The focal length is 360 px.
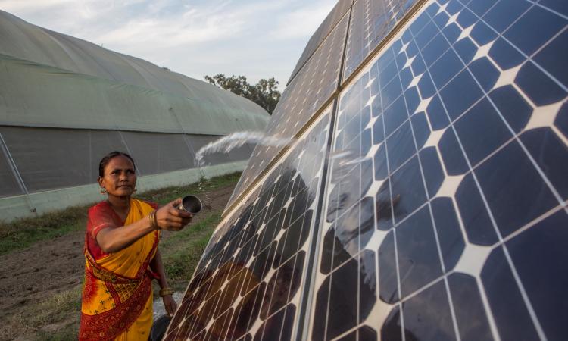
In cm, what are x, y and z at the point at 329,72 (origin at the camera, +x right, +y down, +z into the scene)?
(49, -106, 392)

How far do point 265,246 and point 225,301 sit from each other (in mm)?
312

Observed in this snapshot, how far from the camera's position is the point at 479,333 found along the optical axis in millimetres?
527

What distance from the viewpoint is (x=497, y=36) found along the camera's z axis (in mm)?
1077

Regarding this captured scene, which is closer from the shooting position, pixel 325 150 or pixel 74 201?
pixel 325 150

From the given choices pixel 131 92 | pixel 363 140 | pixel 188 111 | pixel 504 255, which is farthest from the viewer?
pixel 188 111

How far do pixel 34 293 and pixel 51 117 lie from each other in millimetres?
8050

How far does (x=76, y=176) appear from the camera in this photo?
12016 millimetres

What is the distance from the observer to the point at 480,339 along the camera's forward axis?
52 centimetres

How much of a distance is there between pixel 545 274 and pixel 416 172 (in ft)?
1.63

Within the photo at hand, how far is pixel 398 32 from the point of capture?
90.5 inches

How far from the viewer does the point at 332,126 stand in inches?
84.3

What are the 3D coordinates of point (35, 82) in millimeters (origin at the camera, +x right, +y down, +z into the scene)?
(-8357, -2947, 12180)

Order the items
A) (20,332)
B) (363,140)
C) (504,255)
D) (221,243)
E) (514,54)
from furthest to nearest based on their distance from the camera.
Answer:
(20,332)
(221,243)
(363,140)
(514,54)
(504,255)

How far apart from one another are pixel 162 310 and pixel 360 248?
13.1 feet

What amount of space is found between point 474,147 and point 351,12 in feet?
19.4

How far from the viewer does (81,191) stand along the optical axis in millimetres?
11953

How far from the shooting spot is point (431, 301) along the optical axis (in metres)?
0.64

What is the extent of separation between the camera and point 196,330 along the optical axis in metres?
1.76

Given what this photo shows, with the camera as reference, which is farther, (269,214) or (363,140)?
(269,214)

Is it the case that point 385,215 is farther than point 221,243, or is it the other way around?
point 221,243

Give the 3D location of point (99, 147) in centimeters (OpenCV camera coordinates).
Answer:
(-676, -85, 1326)

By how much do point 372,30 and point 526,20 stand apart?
2.50 meters
